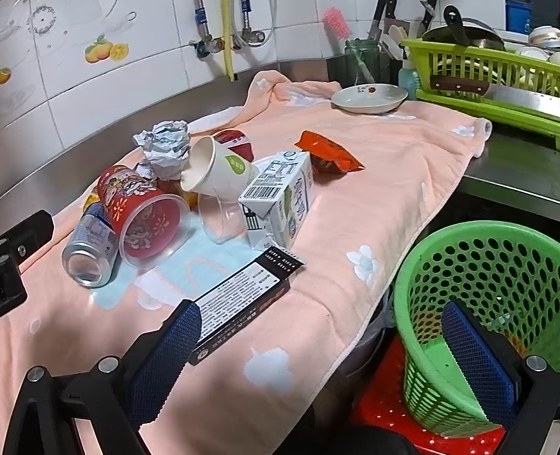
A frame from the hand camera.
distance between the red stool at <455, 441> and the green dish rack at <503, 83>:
0.65 m
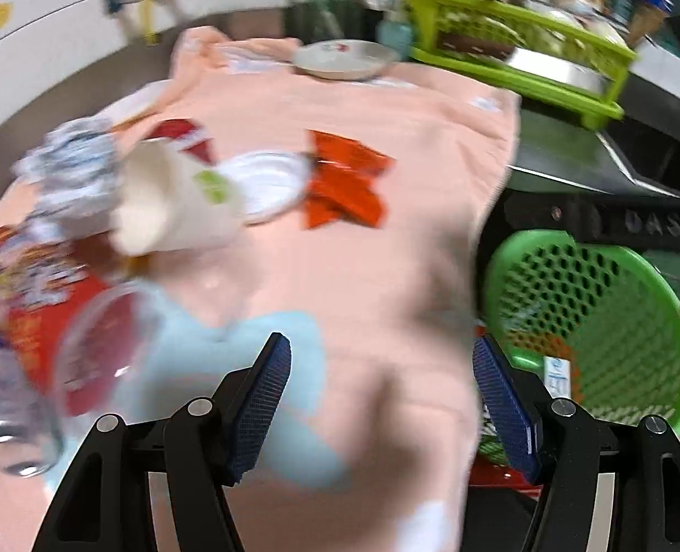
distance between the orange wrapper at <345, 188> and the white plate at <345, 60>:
0.43 m
